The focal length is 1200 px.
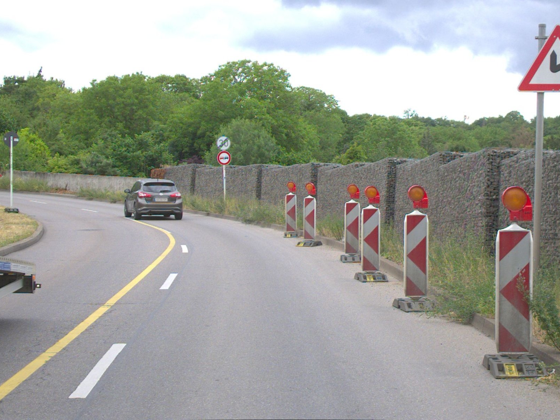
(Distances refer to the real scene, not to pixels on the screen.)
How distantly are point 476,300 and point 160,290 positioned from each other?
5.51 metres

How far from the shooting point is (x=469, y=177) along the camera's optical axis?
2035 centimetres

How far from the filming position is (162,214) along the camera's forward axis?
1734 inches

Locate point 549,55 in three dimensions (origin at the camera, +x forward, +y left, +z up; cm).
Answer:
(1294, -291, 166)

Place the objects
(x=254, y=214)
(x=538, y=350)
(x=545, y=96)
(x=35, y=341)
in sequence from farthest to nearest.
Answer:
(x=254, y=214) → (x=545, y=96) → (x=35, y=341) → (x=538, y=350)

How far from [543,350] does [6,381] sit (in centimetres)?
459

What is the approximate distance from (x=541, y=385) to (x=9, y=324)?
5.43 meters

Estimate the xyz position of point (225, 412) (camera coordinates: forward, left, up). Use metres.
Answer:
(8.29, 0.38, -1.39)

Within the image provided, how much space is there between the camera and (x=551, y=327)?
1208 cm

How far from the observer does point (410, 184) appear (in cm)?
2761

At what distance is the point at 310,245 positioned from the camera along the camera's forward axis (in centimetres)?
2917

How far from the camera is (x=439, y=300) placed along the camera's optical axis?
54.0 feet

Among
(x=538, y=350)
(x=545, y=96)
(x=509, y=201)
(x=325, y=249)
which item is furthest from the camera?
(x=325, y=249)

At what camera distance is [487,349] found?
11585 mm

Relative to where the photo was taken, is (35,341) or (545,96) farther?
(545,96)

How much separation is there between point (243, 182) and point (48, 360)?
4060 cm

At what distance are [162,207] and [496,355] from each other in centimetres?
3322

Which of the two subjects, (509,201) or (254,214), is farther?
(254,214)

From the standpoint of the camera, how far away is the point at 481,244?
16.3m

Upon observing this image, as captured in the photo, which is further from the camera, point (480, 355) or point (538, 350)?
point (480, 355)

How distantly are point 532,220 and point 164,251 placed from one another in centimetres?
1249

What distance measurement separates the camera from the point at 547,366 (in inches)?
383

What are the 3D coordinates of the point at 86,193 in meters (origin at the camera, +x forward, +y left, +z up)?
(67.57, 10.92, 0.92)
